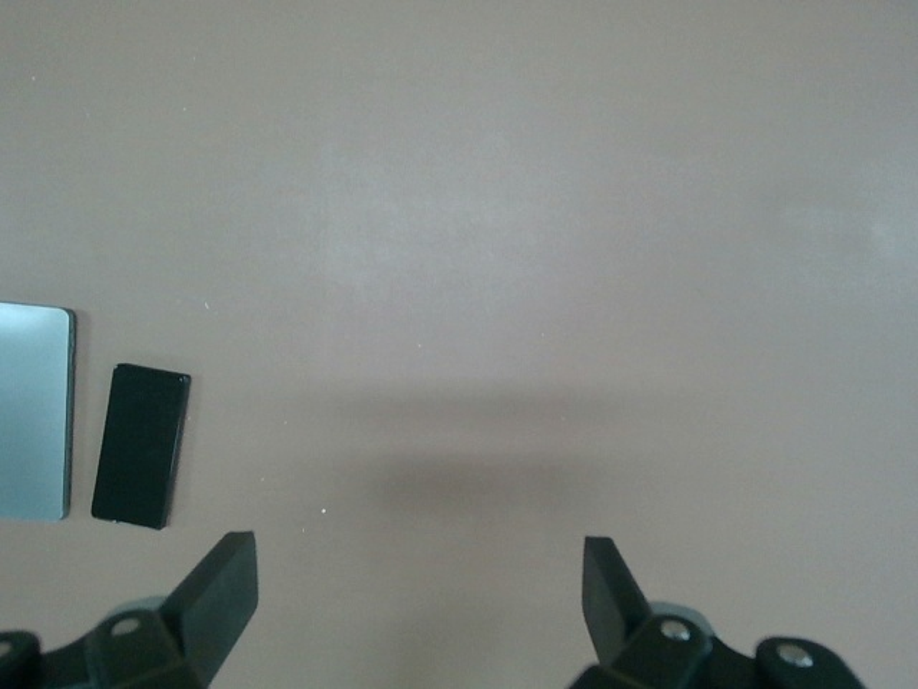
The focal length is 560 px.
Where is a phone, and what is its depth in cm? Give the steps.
Pixel: (141, 447)
Opposite edges: (128, 523), (153, 368)
Size in pixels = √((153 − 128)² + (523 − 368)²) = 157 px
True size ≈ 15.9 cm
Distance from the camera = focal length × true size ÷ size in pixels = 560 × 15.9 ÷ 157 = 56.7 cm
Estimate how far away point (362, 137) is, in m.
0.532
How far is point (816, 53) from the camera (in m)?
0.537
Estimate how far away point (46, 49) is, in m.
0.518
